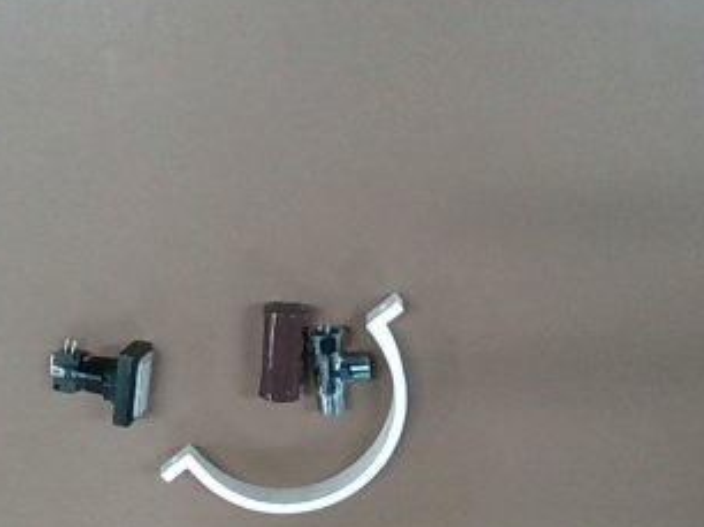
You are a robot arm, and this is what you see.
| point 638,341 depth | 0.607 m |
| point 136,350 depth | 0.576 m |
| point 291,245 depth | 0.579 m |
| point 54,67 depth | 0.547 m |
